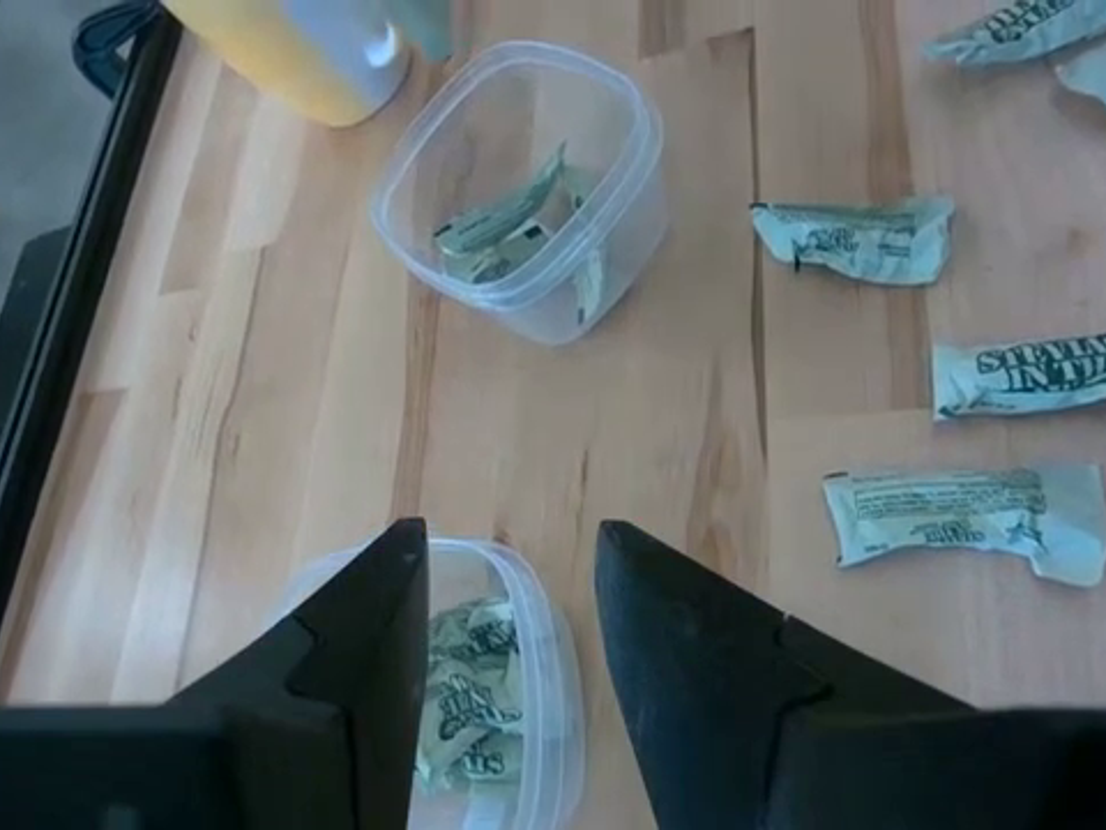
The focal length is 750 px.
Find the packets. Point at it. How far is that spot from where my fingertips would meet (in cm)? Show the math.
Where the fingertips would meet: at (515, 552), depth ~ 11.0 cm
Packets: at (1054, 367), depth ~ 17.9 cm
Ahead = object depth - fingertip depth = 17.9 - 11.0 = 6.9 cm
Right of the fingertips ~ 13.7 cm
Down from the fingertips ~ -3.2 cm
Straight-line distance = sqrt(ahead**2 + right**2 + down**2) = sqrt(6.9**2 + 13.7**2 + (-3.2)**2) = 15.7 cm
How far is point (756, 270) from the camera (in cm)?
23.8
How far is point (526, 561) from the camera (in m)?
0.243
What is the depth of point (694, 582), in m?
0.084
